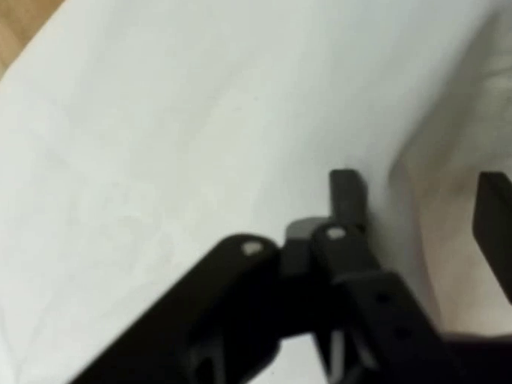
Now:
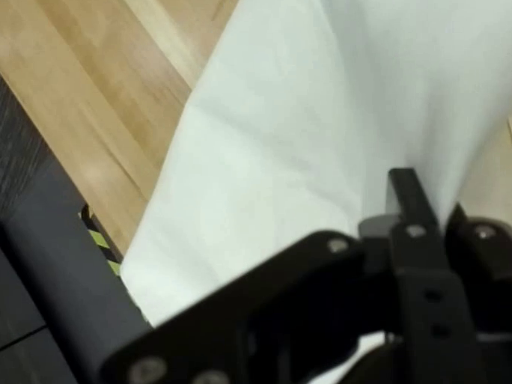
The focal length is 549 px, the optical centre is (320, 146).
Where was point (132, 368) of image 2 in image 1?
on the gripper
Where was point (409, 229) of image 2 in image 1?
on the gripper
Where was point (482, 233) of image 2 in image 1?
on the gripper
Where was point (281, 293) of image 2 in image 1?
on the gripper
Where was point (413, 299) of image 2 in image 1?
on the gripper
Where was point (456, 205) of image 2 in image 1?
on the gripper
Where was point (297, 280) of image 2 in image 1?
on the gripper
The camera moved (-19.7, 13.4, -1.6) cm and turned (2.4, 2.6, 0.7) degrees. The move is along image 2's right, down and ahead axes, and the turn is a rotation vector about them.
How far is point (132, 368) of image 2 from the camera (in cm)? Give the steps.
Match in image 1: it moves with the camera, so can't triangulate
Estimated depth ≈ 8.3 cm
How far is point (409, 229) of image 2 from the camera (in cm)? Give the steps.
Match in image 1: it moves with the camera, so can't triangulate
Estimated depth ≈ 12.7 cm
